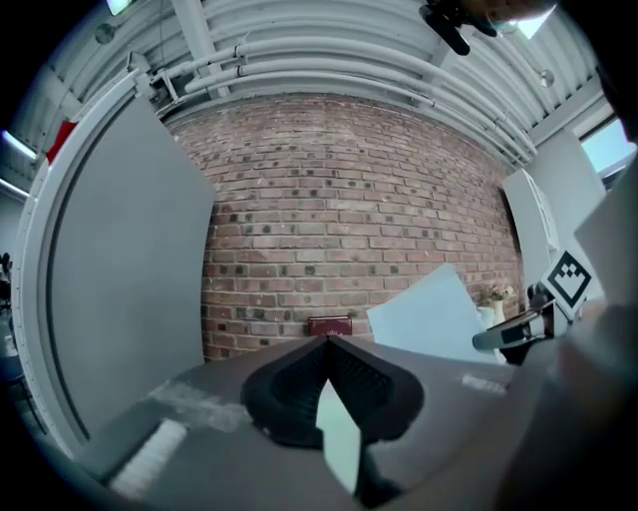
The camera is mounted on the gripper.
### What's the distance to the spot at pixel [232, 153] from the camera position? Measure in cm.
66.9 cm

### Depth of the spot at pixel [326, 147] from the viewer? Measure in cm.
70.0 cm

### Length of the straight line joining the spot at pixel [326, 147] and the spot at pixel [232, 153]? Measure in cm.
52.3 cm

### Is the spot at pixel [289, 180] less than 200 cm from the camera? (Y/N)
Y

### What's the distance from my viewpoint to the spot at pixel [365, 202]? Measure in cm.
65.1 cm

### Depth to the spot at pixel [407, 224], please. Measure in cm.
64.7 cm

